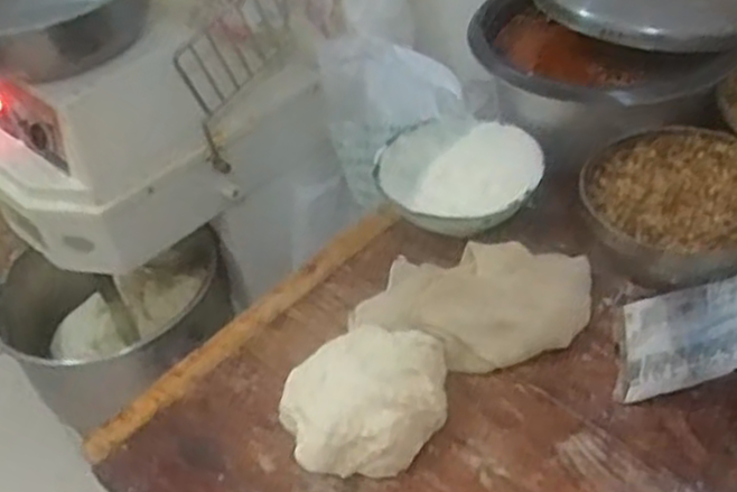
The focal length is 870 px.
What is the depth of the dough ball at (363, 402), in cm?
75.3
